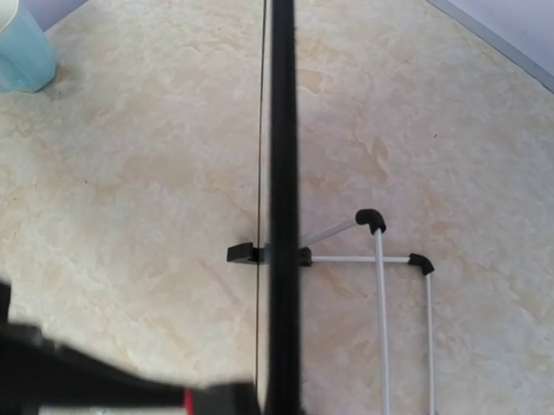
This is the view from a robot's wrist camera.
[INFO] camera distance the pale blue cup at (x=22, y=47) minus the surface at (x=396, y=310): 7 cm
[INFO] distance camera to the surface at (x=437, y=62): 46 cm
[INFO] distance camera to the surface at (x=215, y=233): 42 cm
